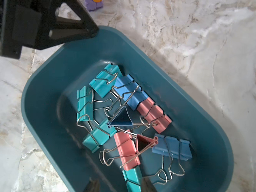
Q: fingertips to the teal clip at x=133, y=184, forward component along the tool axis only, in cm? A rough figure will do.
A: 6 centimeters in the pointing direction.
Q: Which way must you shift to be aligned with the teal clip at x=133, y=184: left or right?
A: Right, judging by the image.
